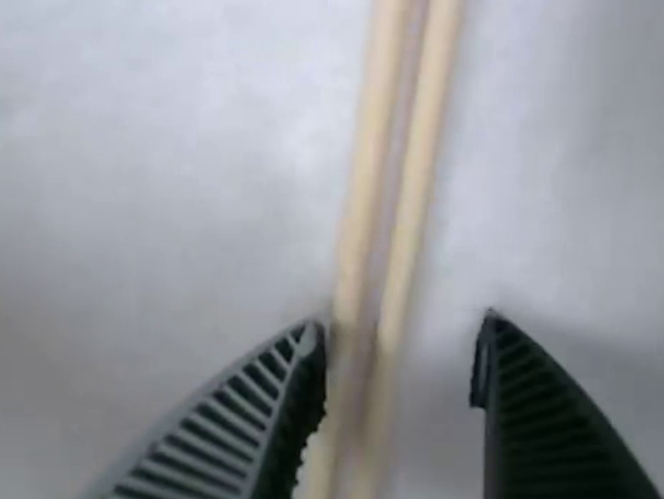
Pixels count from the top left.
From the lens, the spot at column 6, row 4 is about 0.105 m away.
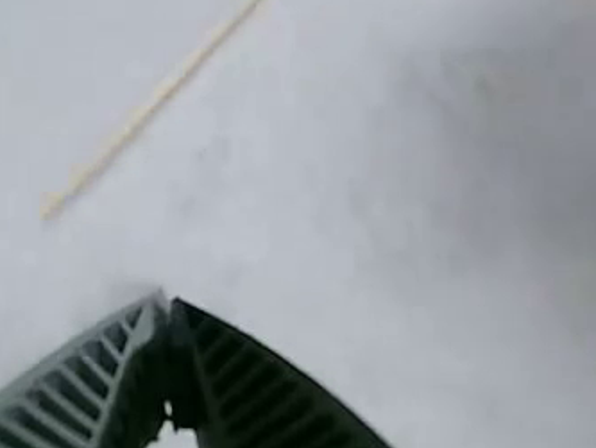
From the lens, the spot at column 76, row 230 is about 0.246 m away.
